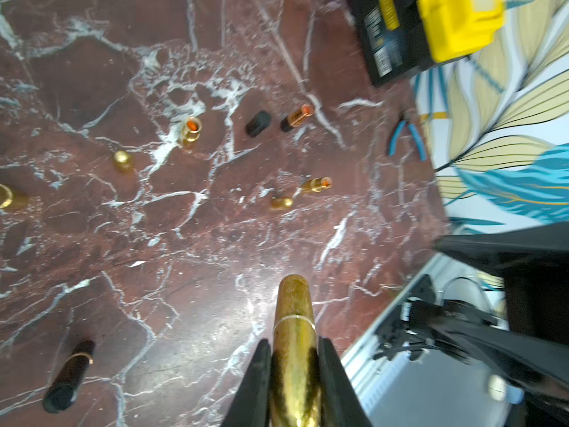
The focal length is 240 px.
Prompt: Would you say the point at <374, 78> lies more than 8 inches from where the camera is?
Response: Yes.

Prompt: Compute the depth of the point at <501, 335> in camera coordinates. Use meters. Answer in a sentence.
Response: The distance between the lens and the point at <501, 335> is 0.132 meters.

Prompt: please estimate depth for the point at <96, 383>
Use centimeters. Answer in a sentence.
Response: The point at <96, 383> sits 26.1 centimeters from the camera.

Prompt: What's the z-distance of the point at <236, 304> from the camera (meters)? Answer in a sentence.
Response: Along the camera's viewing axis, the point at <236, 304> is 0.335 meters out.

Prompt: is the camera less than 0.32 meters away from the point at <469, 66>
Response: No.

